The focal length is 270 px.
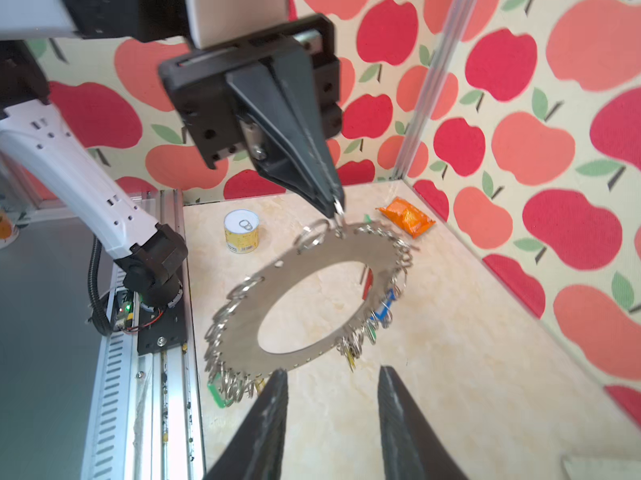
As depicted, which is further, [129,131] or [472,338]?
[129,131]

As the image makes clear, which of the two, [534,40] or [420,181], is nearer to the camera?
[534,40]

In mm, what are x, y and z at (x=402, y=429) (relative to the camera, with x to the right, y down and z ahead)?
(21, 44, 68)

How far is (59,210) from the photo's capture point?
625 millimetres

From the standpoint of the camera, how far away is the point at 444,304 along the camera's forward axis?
0.606 meters

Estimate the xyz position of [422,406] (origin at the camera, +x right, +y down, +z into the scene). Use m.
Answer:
(0.173, 0.262, 0.457)

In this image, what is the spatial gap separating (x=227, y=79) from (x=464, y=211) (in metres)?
0.802

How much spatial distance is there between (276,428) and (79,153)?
41.9 centimetres

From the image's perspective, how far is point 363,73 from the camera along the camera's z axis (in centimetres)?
70.3

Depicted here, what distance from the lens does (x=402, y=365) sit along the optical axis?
1.640ft

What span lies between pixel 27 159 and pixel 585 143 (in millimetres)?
887

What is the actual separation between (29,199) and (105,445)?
530 mm

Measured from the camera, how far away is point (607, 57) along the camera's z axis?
1.501 ft

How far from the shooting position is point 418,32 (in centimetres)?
68.1

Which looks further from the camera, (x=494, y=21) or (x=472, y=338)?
(x=494, y=21)

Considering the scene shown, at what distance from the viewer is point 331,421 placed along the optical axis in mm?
426

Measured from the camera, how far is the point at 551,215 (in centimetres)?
57.9

